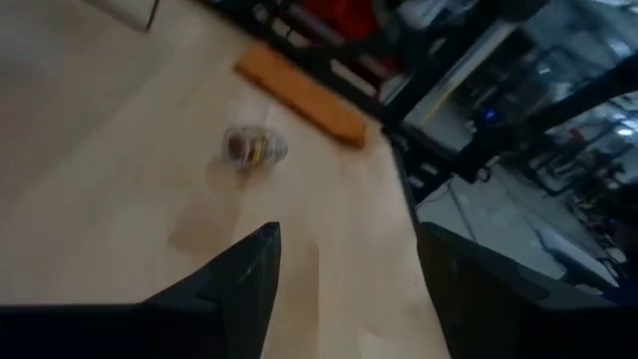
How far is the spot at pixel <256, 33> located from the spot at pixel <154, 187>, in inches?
17.2in

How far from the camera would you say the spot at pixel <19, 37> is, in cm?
26.6cm

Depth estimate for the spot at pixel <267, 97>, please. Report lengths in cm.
46.3cm

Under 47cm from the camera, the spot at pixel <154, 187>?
Yes

